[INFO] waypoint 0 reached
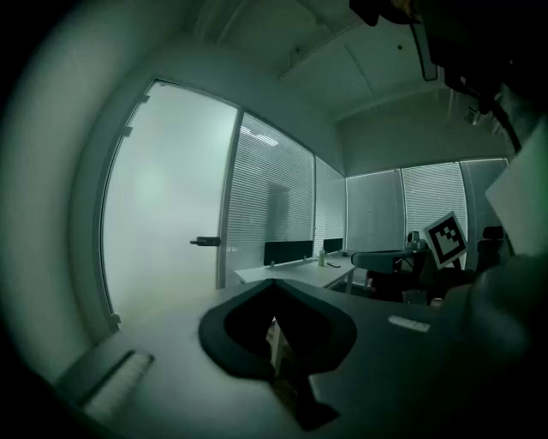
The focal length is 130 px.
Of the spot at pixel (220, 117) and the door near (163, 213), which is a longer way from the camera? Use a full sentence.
Comparing how far the spot at pixel (220, 117) and the door near (163, 213) are from the camera, the farther is the spot at pixel (220, 117).
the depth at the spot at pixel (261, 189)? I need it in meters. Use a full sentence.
The depth of the spot at pixel (261, 189) is 1.22 metres.
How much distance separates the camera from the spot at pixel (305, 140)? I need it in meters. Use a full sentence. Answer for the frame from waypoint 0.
The distance from the camera to the spot at pixel (305, 140) is 1.64 metres.
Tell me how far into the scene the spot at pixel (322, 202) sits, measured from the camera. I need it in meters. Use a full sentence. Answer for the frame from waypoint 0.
From where the picture was taken, the spot at pixel (322, 202) is about 1.84 metres away.
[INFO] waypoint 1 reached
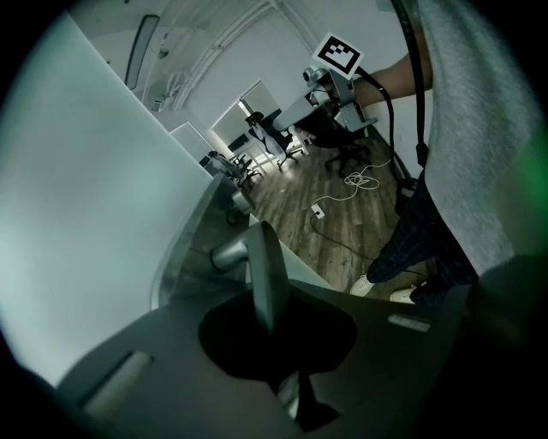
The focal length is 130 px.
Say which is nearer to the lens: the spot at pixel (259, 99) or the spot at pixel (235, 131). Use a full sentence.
Of the spot at pixel (259, 99) and the spot at pixel (235, 131), the camera is closer to the spot at pixel (259, 99).
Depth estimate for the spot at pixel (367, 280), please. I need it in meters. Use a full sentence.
Along the camera's viewing axis, the spot at pixel (367, 280) is 0.64 metres out.
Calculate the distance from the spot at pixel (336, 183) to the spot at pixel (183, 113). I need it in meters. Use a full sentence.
The straight-line distance between the spot at pixel (336, 183) and the spot at pixel (183, 113) is 3.86 metres.
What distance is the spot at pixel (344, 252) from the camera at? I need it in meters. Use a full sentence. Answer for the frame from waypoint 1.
Measured from the camera, the spot at pixel (344, 252) is 0.92 metres away.
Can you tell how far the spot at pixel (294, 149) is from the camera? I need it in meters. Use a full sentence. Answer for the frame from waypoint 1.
Looking through the camera, the spot at pixel (294, 149) is about 2.35 metres away.
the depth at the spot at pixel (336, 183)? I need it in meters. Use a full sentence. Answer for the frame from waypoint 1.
The range from the camera to the spot at pixel (336, 183) is 1.39 metres.
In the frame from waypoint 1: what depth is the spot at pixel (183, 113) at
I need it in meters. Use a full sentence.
The camera depth at the spot at pixel (183, 113) is 2.35 metres.
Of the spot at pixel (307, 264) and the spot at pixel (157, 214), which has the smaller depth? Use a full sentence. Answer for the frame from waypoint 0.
Comparing the spot at pixel (307, 264) with the spot at pixel (157, 214), the nearer to the camera is the spot at pixel (157, 214).
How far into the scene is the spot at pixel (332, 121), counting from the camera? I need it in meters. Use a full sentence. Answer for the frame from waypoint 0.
Seen from the camera, the spot at pixel (332, 121) lies at a depth of 2.30 metres.
